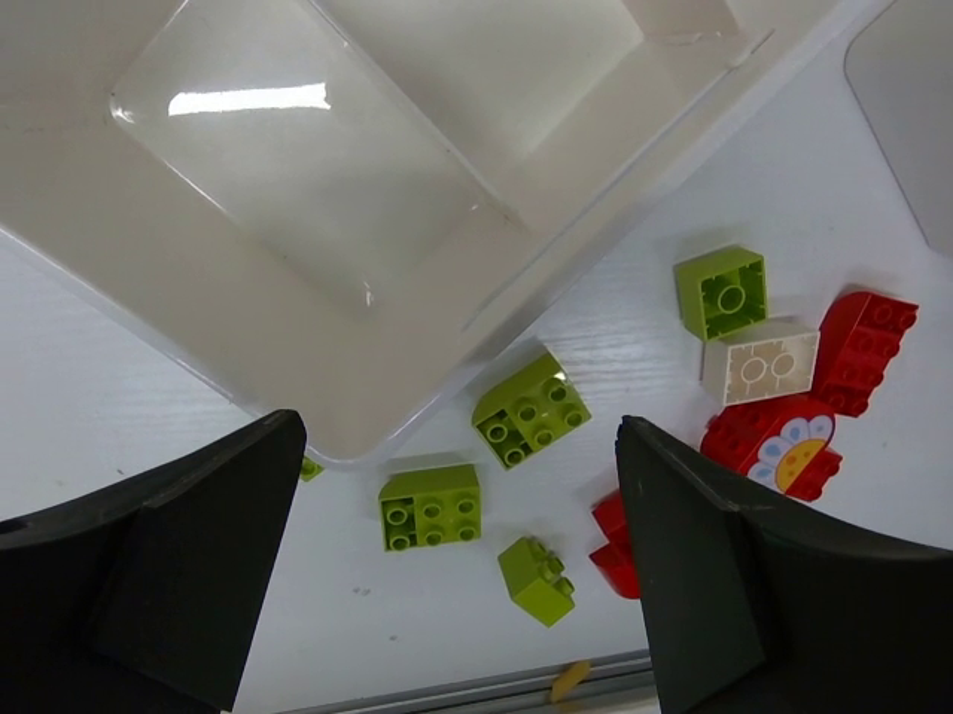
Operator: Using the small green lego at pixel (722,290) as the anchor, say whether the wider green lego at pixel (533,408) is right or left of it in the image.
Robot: left
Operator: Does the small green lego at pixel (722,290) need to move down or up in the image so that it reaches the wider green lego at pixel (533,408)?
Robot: down
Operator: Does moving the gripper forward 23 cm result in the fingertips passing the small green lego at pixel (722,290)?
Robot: yep
